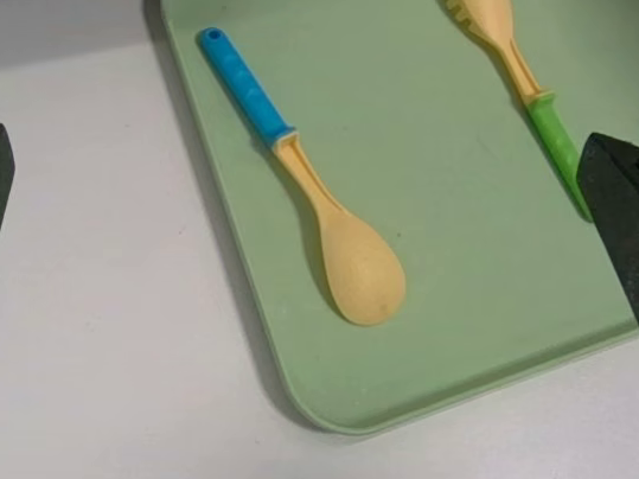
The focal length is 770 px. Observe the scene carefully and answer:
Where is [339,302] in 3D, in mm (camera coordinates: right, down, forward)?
(9, 30, 382)

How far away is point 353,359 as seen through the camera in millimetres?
380

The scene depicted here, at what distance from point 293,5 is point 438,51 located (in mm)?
90

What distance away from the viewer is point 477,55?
1.522 ft

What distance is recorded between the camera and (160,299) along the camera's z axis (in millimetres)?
362

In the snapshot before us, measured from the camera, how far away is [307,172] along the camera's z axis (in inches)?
15.48

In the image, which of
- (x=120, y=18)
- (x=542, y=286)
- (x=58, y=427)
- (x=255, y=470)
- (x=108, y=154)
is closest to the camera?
(x=58, y=427)

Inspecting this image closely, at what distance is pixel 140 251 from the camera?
14.40 inches

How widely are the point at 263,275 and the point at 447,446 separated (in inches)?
4.72

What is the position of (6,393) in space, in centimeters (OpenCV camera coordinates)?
(-13.7, 6.8, 32.8)

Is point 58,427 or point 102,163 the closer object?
point 58,427

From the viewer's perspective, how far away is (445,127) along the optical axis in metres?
0.440

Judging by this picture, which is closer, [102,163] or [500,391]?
[102,163]

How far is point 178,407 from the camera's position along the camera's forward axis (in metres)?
0.350

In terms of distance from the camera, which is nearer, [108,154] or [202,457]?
[202,457]

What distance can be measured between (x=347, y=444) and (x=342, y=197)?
0.403 ft

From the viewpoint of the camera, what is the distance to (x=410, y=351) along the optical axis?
15.40 inches

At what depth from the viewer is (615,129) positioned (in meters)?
0.478

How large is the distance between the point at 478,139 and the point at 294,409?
188mm

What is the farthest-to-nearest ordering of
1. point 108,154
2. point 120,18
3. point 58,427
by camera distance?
1. point 120,18
2. point 108,154
3. point 58,427

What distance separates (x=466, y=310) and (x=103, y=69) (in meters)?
0.227

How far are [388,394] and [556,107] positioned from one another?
0.682 ft

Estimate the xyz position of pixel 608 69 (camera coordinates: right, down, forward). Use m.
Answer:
(0.180, -0.107, 0.493)
